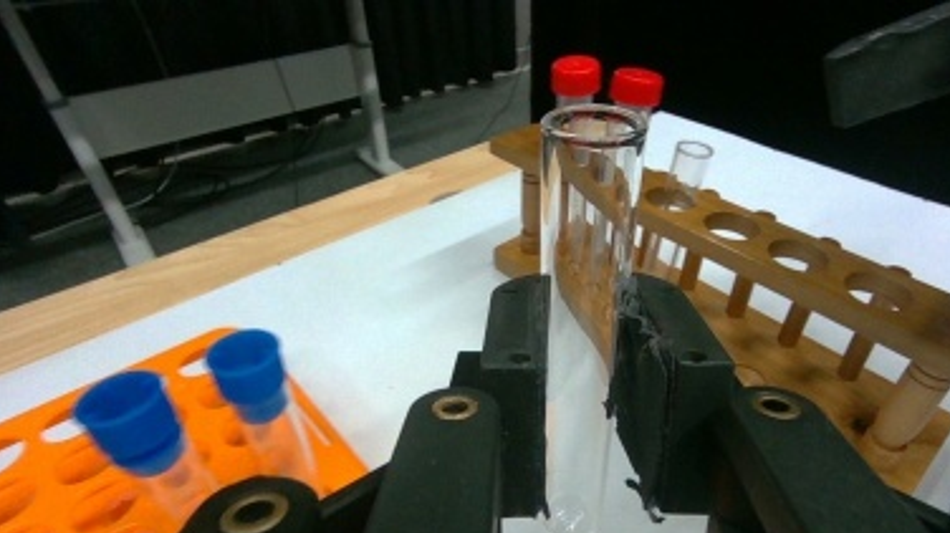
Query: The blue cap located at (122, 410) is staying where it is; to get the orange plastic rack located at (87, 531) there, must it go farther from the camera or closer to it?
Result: closer
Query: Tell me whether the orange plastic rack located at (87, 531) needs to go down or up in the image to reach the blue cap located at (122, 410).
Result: up
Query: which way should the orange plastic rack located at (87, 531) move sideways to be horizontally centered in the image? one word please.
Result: right
